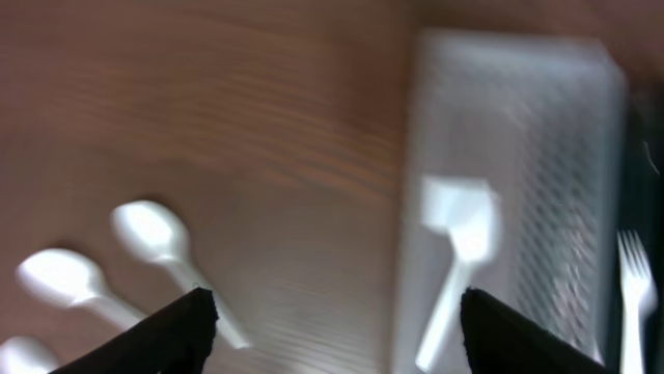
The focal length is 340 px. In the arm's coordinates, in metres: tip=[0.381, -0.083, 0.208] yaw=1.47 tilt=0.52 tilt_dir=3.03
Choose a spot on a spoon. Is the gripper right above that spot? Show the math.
Spoon: at (58, 274)
Going straight down, the gripper lands at: (332, 238)
Error right in the image ≈ -0.258 m
Error up in the image ≈ -0.036 m
Image right, in the arm's axes = (cos(yaw), sin(yaw)) = (cos(1.47), sin(1.47)) = (0.101, 0.995)
Image up, in the arm's axes = (-sin(yaw), cos(yaw)) = (-0.995, 0.101)
Move = error right × image right + error up × image up = -0.258 × (0.101, 0.995) + (-0.036) × (-0.995, 0.101) = (0.010, -0.260) m
Goal = tip + move = (0.381, -0.083) + (0.010, -0.260) = (0.391, -0.343) m
Length of the move = √(0.010² + (-0.260)²) = 0.260 m
Lined up (within 0.02 m)? 0.260 ≥ 0.02, so no
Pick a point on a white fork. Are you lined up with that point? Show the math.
White fork: at (639, 296)
Going straight down, the gripper lands at: (332, 238)
Error right in the image ≈ 0.282 m
Error up in the image ≈ -0.051 m
Image right, in the arm's axes = (cos(yaw), sin(yaw)) = (cos(1.47), sin(1.47)) = (0.101, 0.995)
Image up, in the arm's axes = (-sin(yaw), cos(yaw)) = (-0.995, 0.101)
Move = error right × image right + error up × image up = 0.282 × (0.101, 0.995) + (-0.051) × (-0.995, 0.101) = (0.079, 0.275) m
Goal = tip + move = (0.381, -0.083) + (0.079, 0.275) = (0.460, 0.192) m
Length of the move = √(0.079² + 0.275²) = 0.286 m
Lined up (within 0.02 m)? 0.286 ≥ 0.02, so no
